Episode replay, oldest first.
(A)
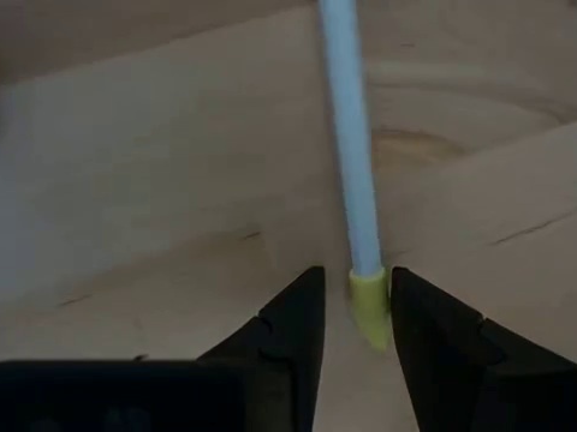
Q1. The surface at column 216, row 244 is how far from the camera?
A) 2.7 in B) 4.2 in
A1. B

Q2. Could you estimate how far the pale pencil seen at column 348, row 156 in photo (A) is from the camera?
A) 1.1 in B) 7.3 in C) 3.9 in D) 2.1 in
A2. C

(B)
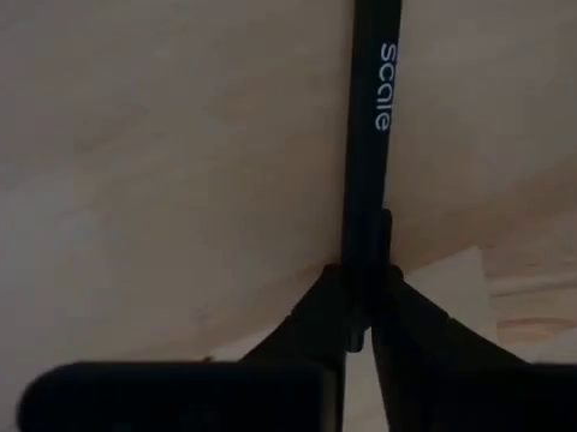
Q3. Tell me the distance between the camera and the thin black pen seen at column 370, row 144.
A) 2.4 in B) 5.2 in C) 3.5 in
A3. C

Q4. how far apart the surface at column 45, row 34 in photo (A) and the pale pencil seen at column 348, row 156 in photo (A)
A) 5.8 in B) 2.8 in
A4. B

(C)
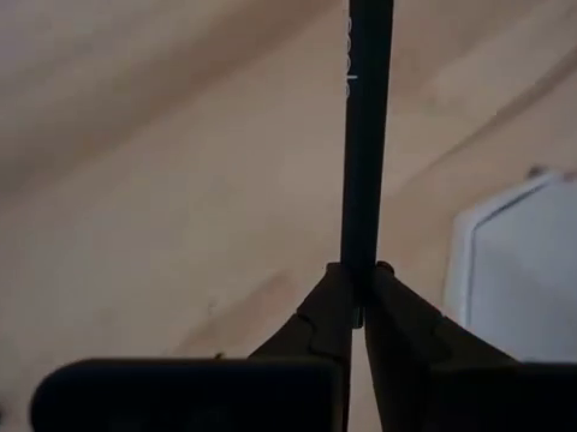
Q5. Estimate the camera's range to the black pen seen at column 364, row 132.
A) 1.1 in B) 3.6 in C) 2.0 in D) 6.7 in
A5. B

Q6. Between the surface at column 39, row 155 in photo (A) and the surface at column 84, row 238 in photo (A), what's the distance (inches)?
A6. 0.9 in.

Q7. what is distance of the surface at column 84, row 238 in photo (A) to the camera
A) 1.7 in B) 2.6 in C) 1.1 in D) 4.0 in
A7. D

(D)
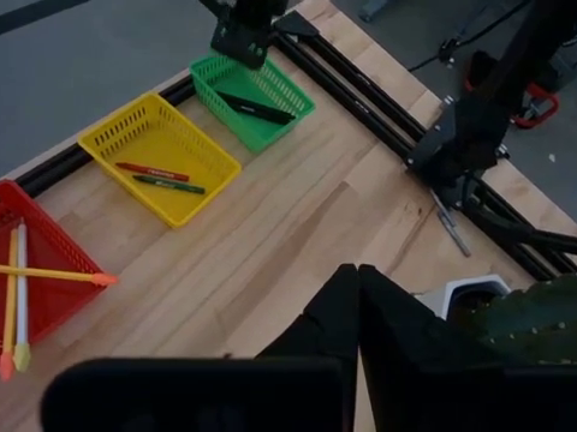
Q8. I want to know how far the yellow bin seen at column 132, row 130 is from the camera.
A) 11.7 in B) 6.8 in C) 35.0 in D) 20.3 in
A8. D

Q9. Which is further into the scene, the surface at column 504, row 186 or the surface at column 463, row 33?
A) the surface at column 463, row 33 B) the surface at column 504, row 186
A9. A

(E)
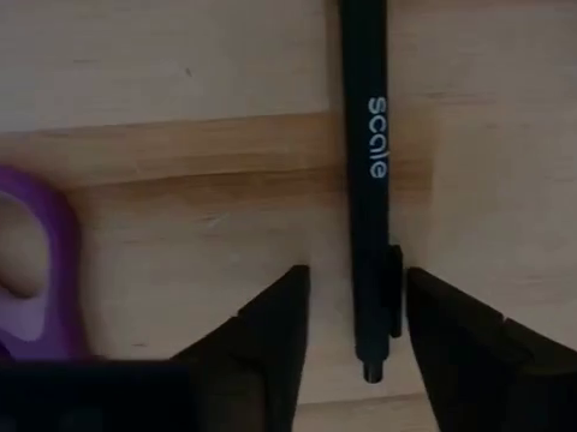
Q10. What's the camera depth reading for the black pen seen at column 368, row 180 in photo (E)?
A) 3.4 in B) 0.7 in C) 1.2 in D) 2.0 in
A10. A

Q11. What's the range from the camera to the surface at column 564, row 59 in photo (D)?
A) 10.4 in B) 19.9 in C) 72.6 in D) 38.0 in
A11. C

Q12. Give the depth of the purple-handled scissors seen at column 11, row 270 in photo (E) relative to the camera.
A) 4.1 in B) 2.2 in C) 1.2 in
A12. A

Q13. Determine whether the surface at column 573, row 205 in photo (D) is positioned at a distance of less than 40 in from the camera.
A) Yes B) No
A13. B

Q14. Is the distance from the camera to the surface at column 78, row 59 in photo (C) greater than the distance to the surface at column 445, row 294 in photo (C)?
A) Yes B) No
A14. B

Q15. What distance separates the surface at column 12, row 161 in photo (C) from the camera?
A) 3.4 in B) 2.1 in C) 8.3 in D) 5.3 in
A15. C

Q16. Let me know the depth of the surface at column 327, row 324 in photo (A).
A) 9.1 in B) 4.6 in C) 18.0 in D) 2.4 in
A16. B

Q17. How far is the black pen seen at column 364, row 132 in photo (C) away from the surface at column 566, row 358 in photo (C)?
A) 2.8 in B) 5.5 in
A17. B

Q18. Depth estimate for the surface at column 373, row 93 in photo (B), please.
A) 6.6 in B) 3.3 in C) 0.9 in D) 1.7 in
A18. B

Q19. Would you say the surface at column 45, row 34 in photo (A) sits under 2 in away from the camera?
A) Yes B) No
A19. B

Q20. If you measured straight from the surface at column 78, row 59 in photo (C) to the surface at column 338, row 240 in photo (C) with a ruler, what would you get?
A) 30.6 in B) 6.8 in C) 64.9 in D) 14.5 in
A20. B

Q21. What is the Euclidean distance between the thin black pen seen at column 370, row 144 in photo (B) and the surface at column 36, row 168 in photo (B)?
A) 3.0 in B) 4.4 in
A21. A

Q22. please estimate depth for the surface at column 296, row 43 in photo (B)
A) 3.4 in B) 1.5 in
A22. A

